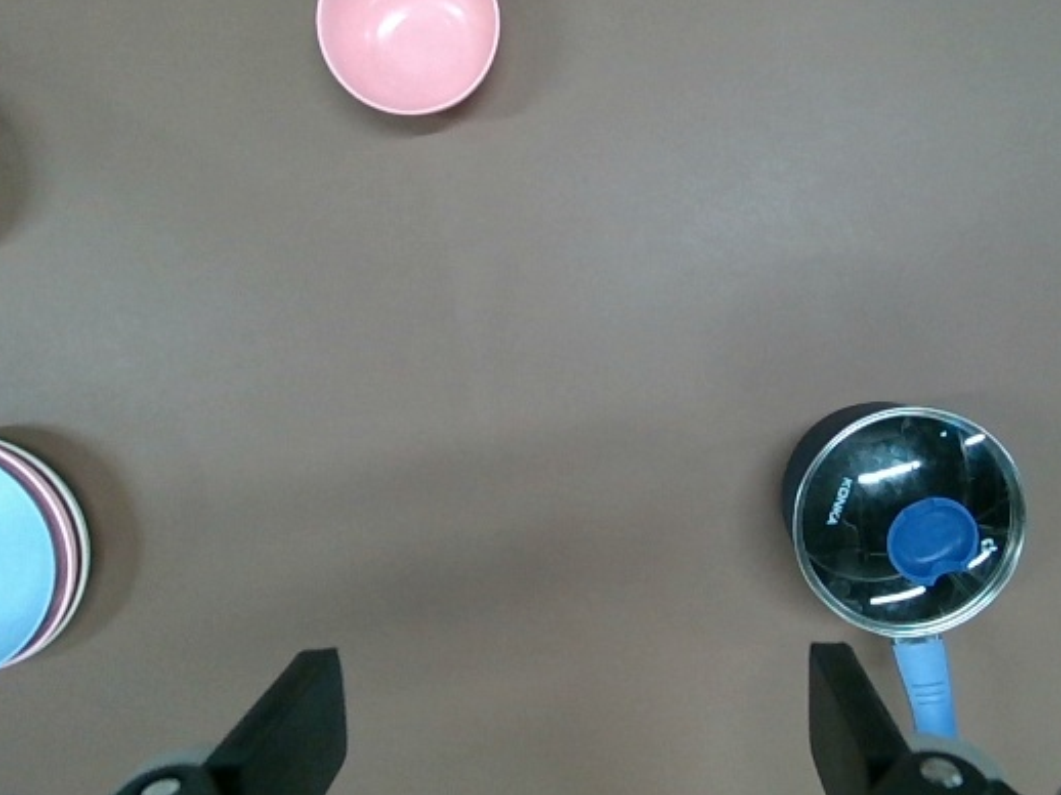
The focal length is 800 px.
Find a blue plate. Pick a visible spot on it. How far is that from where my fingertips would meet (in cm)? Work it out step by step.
Where the fingertips would meet: pixel (577, 660), depth ~ 16.4 cm
Blue plate: pixel (13, 554), depth ~ 64.4 cm
Ahead = object depth - fingertip depth = 64.4 - 16.4 = 48.0 cm
Right of the fingertips ~ -49.5 cm
Down from the fingertips ~ 9.0 cm
Total distance = sqrt(ahead**2 + right**2 + down**2) = sqrt(48.0**2 + (-49.5)**2 + 9.0**2) = 69.5 cm
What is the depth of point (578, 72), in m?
0.637
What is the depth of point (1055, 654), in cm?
67.7
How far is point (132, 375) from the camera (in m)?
0.665
